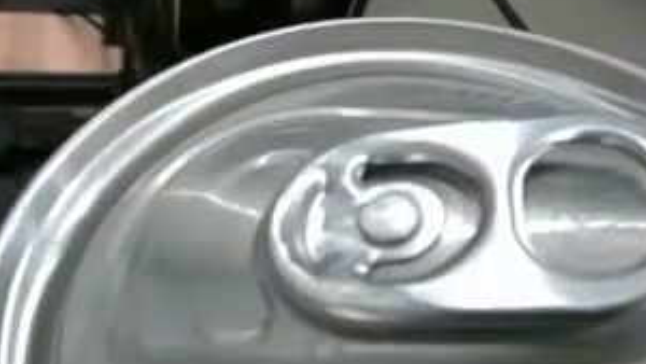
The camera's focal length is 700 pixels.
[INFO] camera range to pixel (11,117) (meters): 0.50
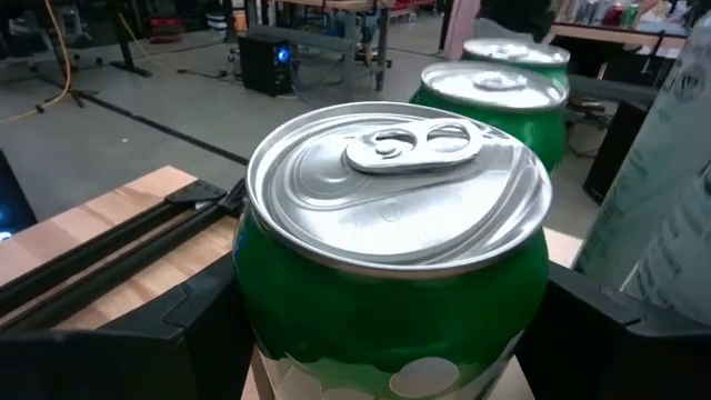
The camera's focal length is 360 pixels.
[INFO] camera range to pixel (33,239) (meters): 0.45
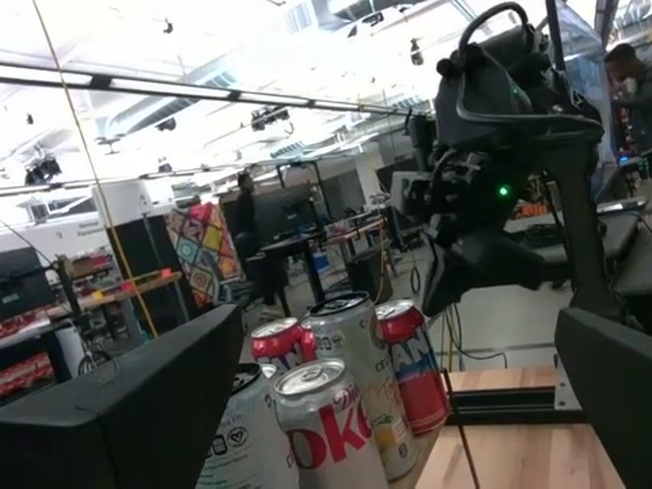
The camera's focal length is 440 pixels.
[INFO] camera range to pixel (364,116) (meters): 5.21
